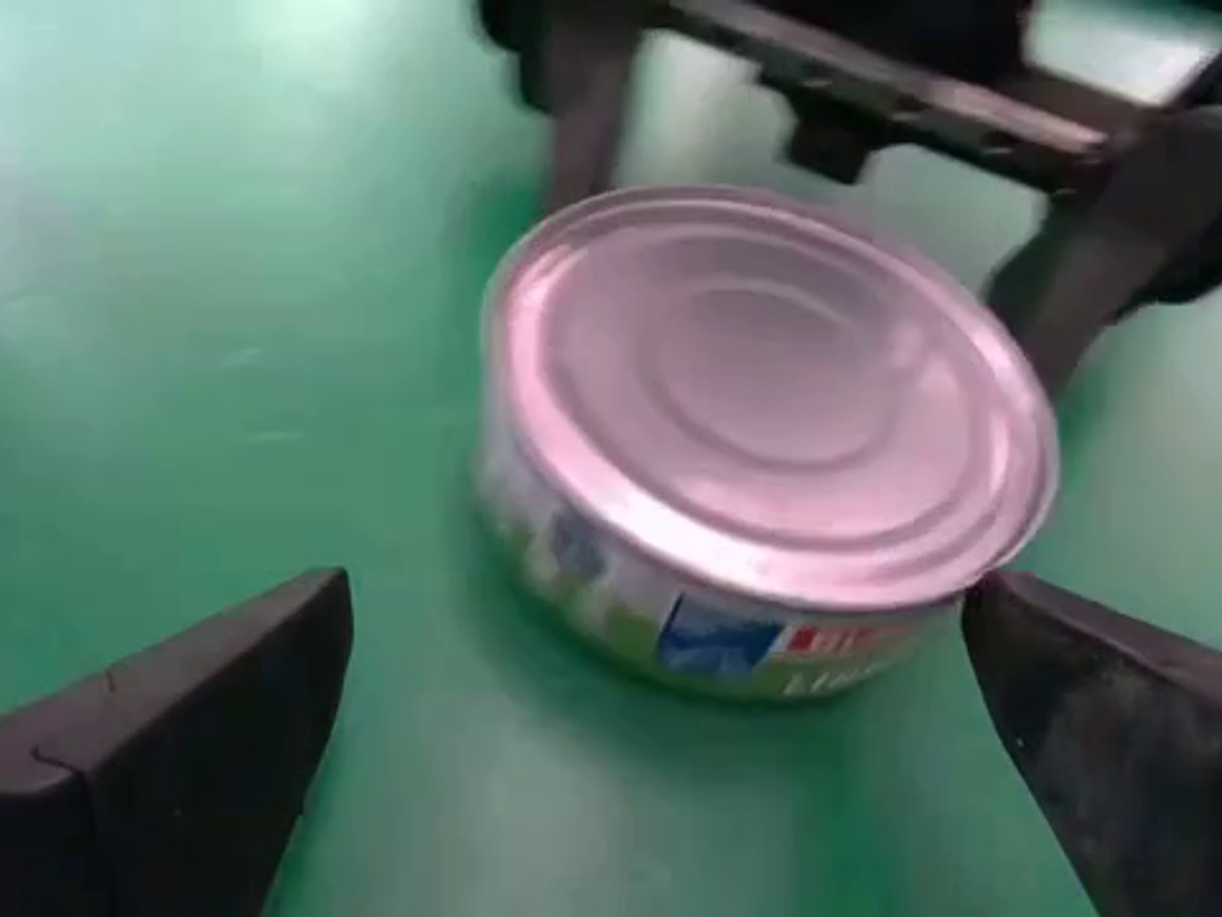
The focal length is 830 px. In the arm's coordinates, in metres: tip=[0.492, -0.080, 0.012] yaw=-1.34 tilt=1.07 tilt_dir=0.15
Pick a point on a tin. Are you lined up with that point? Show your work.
Tin: at (767, 434)
Where the gripper would land if lowered vertically: (670, 609)
Gap right in the picture ≈ 0.010 m
Gap up in the picture ≈ 0.018 m
Picture right, in the arm's axes = (cos(yaw), sin(yaw)) = (cos(-1.34), sin(-1.34)) = (0.229, -0.973)
Picture up, in the arm's axes = (-sin(yaw), cos(yaw)) = (0.973, 0.229)
Move = gap right * picture right + gap up * picture up = 0.010 * (0.229, -0.973) + 0.018 * (0.973, 0.229) = (0.020, -0.006) m
New position = tip + move = (0.492, -0.080) + (0.020, -0.006) = (0.512, -0.086) m
Distance to move = sqrt(0.020^2 + (-0.006)^2) = 0.021 m
Lined up (within 0.02 m)? 0.021 >= 0.02, so no
